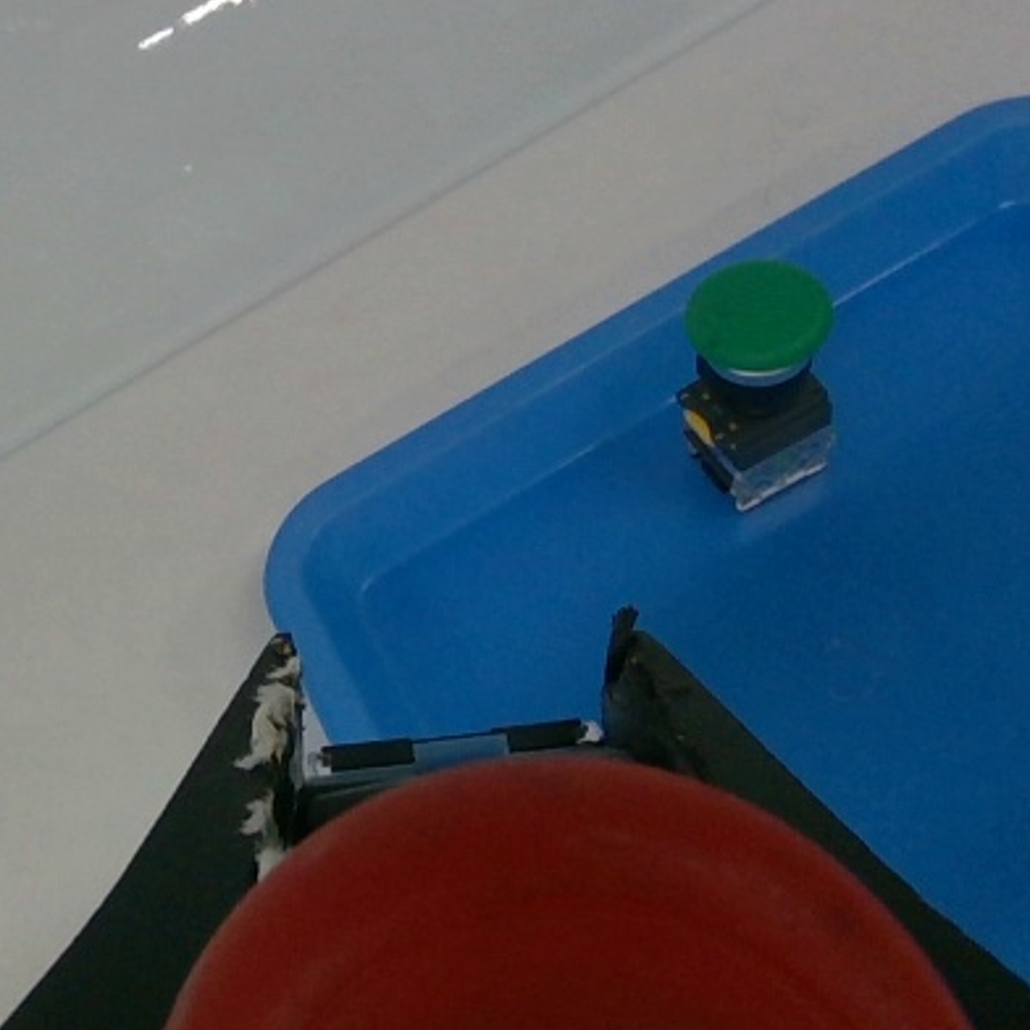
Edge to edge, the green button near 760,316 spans 36 millimetres.
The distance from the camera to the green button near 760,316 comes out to 284 millimetres.
